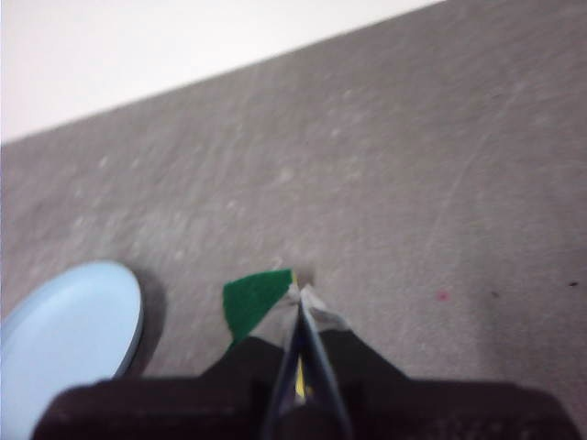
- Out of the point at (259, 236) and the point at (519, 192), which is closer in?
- the point at (519, 192)
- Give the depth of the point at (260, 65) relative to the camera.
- 73.3 cm
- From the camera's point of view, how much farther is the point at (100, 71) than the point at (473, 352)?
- 49.6 cm
